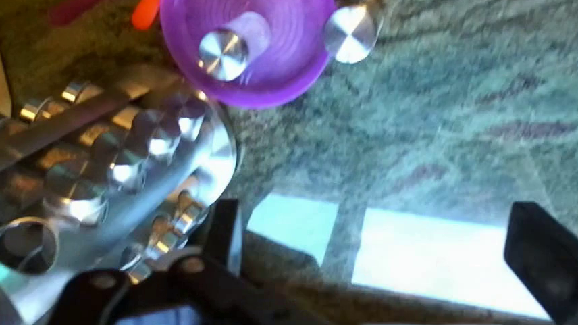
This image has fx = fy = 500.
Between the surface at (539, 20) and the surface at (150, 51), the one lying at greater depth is the surface at (150, 51).
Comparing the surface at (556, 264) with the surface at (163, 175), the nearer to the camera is the surface at (556, 264).
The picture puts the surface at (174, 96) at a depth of 20.0in.
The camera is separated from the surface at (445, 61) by 19.2in.
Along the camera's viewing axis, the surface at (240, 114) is 22.3in out.
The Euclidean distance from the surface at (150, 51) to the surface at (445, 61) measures 12.6in.
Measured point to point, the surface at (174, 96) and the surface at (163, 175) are 3.8in apart.
